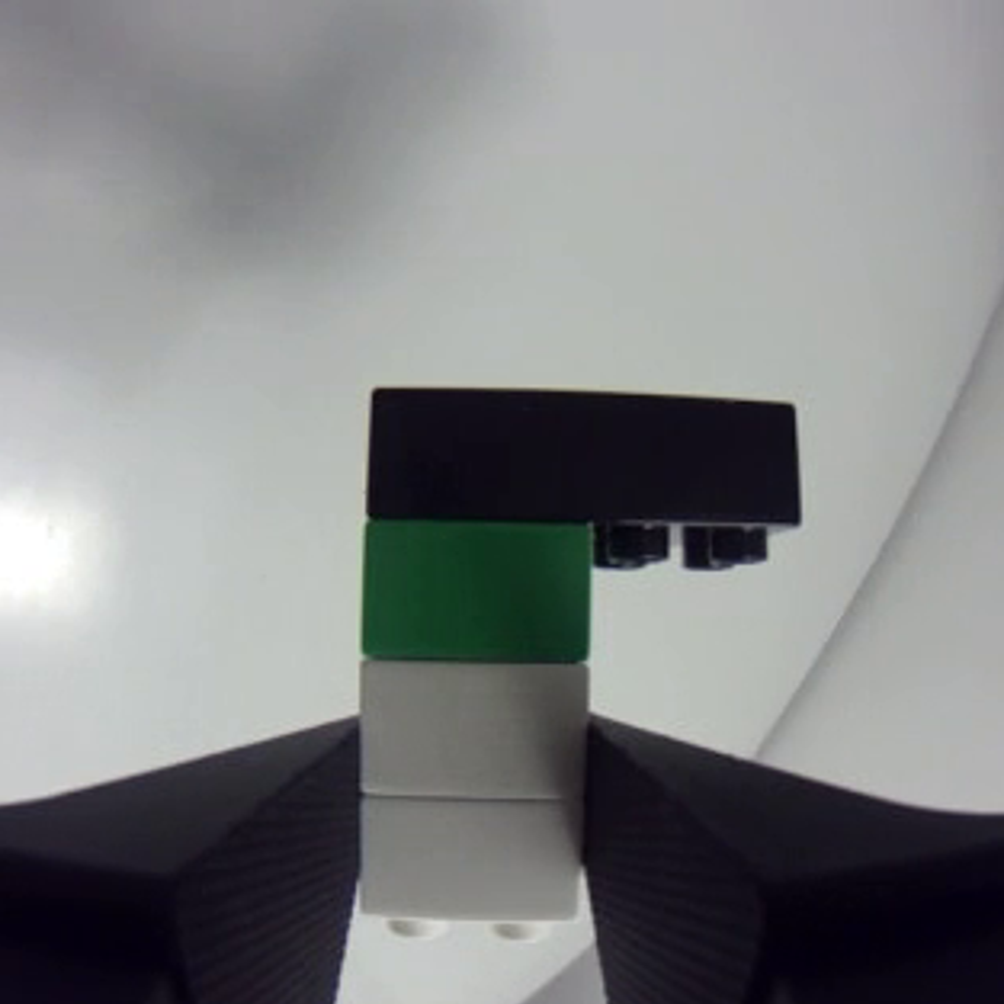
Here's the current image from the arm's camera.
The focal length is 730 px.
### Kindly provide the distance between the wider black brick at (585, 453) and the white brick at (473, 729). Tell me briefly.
About 42 millimeters apart.

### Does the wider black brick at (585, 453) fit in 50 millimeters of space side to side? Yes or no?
Yes.

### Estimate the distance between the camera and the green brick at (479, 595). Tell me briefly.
103 millimeters or so.

